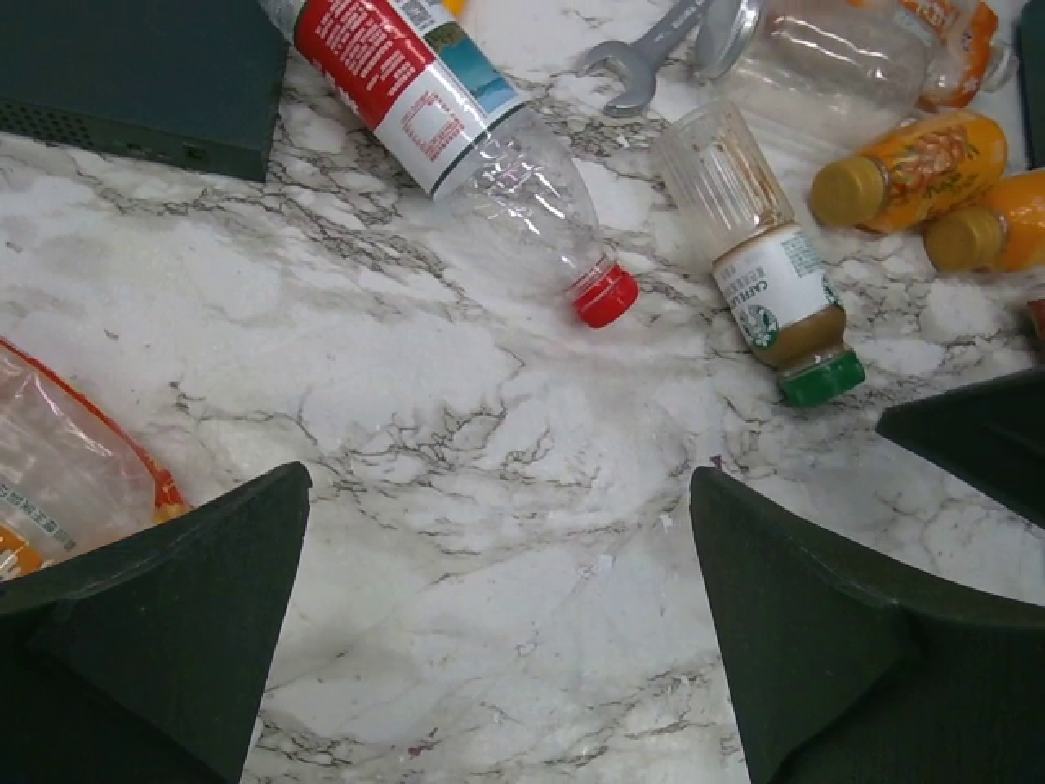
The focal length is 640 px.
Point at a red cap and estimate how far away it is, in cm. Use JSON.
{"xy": [611, 294], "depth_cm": 31.1}
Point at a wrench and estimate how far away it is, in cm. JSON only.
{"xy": [637, 61], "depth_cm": 39.2}
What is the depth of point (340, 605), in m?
0.271
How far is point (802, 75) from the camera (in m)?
0.393
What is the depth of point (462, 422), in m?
0.307
